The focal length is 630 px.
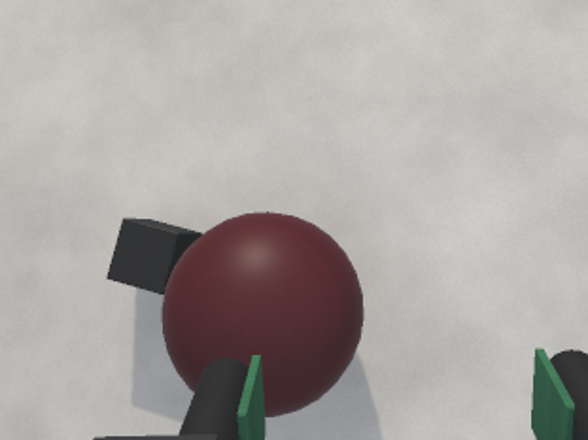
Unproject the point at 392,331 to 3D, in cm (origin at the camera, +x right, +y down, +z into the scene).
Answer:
(3.8, 4.2, 24.0)

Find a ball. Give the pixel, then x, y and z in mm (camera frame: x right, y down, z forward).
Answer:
[265,306], at (-8, 24, 185)

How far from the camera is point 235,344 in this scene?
18.5 cm

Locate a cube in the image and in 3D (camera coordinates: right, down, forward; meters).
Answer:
(148, 253), at (-0.053, 0.012, 0.240)

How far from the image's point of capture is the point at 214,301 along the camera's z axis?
0.19 meters

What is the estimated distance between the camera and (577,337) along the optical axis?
22.3 centimetres

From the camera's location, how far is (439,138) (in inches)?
9.32

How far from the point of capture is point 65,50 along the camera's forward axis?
277 mm

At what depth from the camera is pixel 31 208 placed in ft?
0.91

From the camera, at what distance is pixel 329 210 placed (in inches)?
9.72

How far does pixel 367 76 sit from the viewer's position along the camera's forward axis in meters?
0.24
